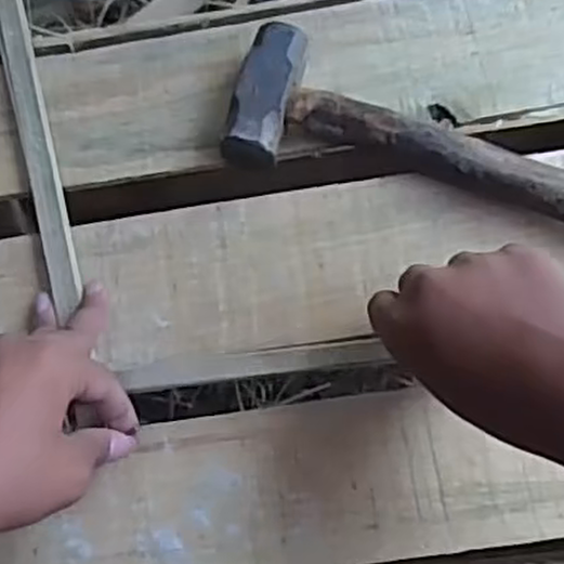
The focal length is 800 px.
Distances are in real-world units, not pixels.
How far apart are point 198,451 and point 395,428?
0.367 feet

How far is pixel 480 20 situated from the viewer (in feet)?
1.640

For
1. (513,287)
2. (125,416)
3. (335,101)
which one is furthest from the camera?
(335,101)

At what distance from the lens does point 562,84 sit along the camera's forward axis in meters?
0.485

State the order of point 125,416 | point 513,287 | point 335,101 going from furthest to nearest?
point 335,101 → point 125,416 → point 513,287

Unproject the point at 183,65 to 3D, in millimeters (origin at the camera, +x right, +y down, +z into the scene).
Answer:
(-61, -134, 500)

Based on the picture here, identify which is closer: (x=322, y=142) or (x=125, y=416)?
(x=125, y=416)

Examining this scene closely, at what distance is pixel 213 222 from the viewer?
18.70 inches

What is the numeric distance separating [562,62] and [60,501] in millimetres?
374

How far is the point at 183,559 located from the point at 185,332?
0.416ft

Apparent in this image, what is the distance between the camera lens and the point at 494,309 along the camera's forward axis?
34.1 cm

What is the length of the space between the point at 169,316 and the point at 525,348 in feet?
0.713

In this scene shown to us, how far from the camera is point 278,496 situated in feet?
1.455

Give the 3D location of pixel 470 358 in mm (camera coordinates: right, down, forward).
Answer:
(78, 32, 339)

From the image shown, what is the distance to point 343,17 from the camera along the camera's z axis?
0.509 m

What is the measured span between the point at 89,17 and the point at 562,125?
1.594 ft

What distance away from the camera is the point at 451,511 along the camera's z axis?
1.428 feet

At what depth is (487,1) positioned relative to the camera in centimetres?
50.3

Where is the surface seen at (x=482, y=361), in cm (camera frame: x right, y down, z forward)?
(8.2, 3.3, 33.6)

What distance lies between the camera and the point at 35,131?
0.489 meters

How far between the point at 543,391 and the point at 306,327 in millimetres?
167

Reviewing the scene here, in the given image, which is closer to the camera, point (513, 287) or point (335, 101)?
point (513, 287)

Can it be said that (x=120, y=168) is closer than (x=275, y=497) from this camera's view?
No
